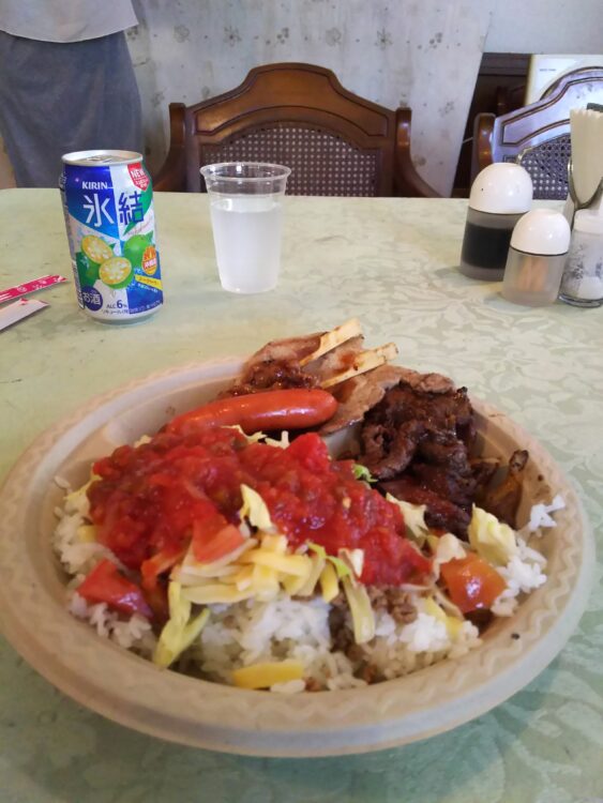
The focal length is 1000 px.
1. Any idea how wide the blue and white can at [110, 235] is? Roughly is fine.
6 cm.
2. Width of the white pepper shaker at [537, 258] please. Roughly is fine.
4 cm.
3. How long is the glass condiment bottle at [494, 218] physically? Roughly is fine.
9 cm.
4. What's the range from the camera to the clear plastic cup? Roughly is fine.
75 cm.
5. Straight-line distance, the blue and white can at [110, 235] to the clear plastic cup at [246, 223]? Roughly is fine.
13 cm.
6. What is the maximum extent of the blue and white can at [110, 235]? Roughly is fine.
12 cm.
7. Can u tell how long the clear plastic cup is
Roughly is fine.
10 cm.
